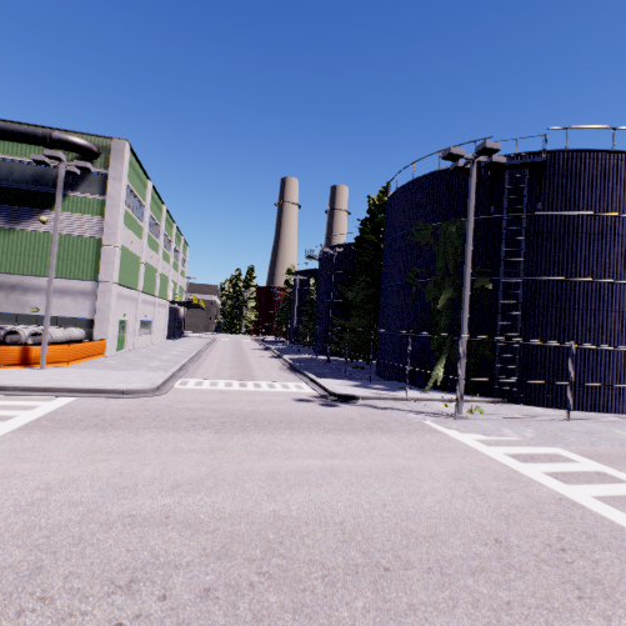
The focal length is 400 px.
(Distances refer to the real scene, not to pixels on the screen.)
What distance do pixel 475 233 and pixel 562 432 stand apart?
10.7m

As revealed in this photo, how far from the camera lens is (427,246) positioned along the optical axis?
22.1 meters

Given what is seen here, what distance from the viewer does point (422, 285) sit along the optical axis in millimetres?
22301

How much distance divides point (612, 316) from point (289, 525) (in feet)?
60.8

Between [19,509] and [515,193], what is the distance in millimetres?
21280

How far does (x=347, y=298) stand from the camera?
122 ft

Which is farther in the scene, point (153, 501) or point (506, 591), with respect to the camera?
point (153, 501)

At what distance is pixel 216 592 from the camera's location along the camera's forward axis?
4648mm

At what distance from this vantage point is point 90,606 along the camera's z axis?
14.3 feet

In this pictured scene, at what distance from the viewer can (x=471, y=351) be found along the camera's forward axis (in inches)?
778

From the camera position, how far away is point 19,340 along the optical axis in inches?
905

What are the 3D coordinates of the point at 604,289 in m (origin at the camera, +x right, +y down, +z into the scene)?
(13.50, -1.10, 17.87)

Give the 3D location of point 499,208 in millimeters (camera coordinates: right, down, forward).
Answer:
(9340, -5239, 19536)

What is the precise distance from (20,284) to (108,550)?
27.8 metres

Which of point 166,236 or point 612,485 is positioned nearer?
point 612,485

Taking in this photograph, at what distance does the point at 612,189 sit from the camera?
59.1 ft

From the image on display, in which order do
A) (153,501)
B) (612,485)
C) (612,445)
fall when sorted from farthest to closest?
(612,445) > (612,485) > (153,501)

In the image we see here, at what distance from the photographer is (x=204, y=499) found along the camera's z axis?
7.06m

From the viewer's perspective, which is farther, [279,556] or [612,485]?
[612,485]

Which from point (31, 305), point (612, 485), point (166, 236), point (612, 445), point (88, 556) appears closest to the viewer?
point (88, 556)

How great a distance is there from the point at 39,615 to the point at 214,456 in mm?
5115

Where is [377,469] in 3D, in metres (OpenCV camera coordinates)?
(1.50, 3.55, 9.04)

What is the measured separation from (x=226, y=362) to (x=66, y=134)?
18.4 meters
